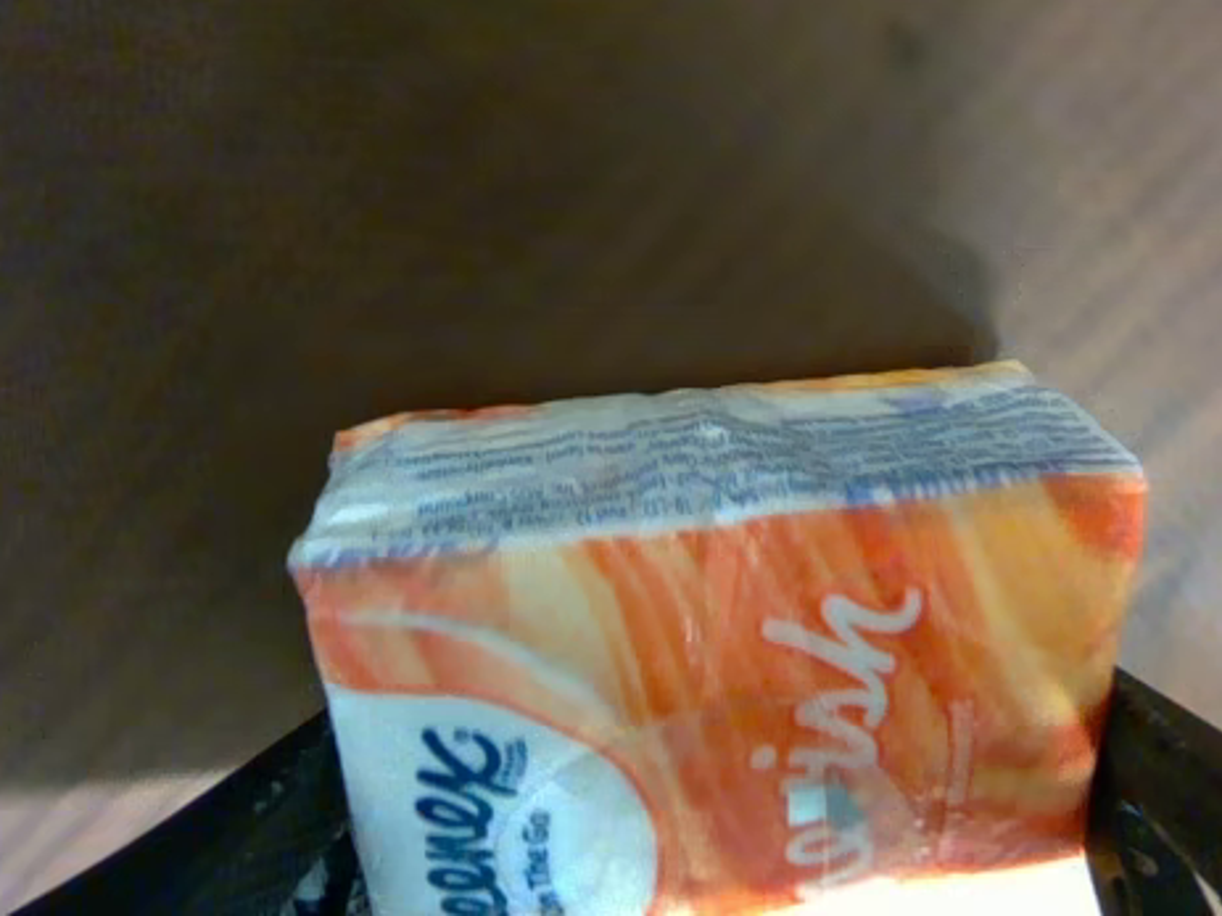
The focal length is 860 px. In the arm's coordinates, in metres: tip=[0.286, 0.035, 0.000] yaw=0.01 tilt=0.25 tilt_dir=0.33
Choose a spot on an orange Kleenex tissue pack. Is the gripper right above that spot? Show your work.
Orange Kleenex tissue pack: at (721, 629)
Spot straight below the gripper: (711, 751)
Gap right in the picture ≈ -0.003 m
Gap up in the picture ≈ 0.026 m
Picture right, in the arm's axes = (cos(yaw), sin(yaw)) = (cos(0.01), sin(0.01)) = (1.000, 0.010)
Picture up, in the arm's axes = (-sin(yaw), cos(yaw)) = (-0.010, 1.000)
Move = gap right · picture right + gap up · picture up = -0.003 · (1.000, 0.010) + 0.026 · (-0.010, 1.000) = (-0.003, 0.026) m
Goal = tip + move = (0.286, 0.035) + (-0.003, 0.026) = (0.283, 0.061) m
Distance to move = √((-0.003)² + 0.026²) = 0.026 m
Lined up (within 0.02 m)? 0.026 ≥ 0.02, so no
